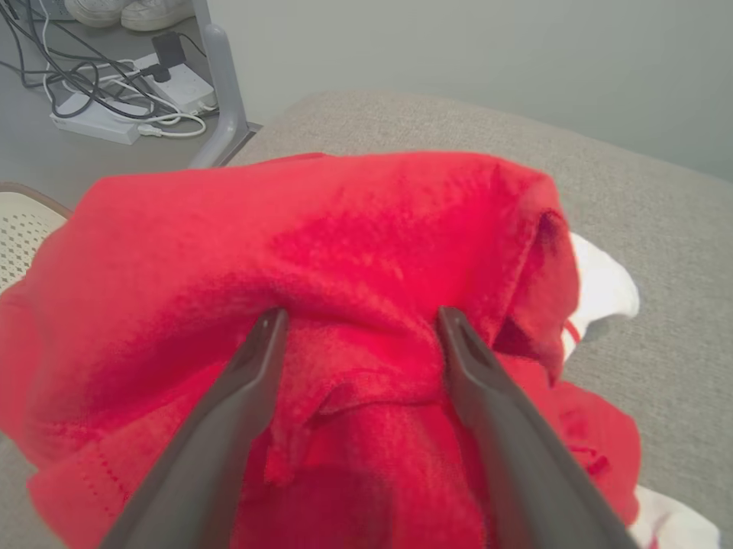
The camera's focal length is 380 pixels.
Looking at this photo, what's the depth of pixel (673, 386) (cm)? 18.2 cm
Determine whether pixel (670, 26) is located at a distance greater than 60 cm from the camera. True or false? False
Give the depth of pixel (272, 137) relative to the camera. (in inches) 11.6 in
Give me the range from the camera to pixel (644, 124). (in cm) 45.3 cm
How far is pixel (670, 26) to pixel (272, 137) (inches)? 16.6 in
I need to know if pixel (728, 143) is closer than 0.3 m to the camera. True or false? False
